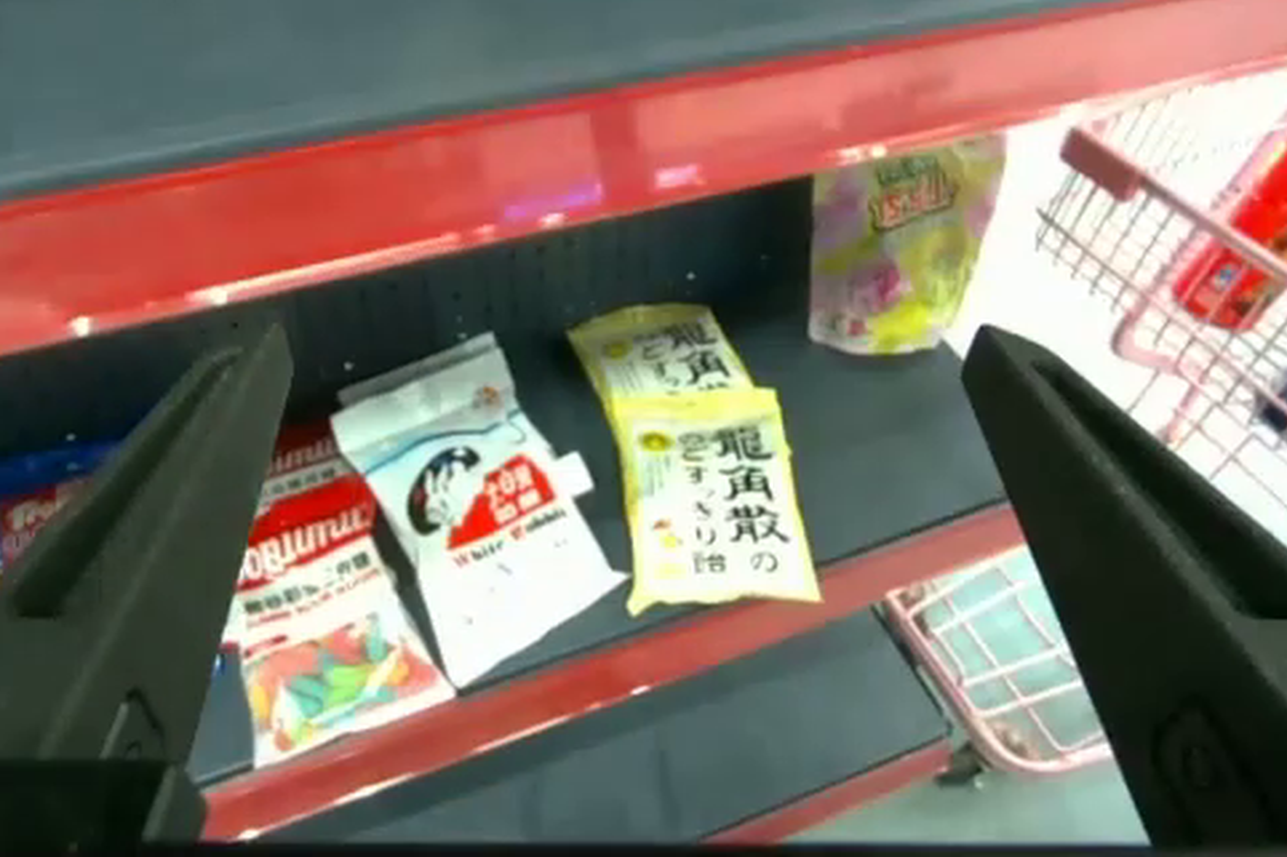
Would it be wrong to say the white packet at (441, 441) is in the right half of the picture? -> yes
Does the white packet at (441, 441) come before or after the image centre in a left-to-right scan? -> before
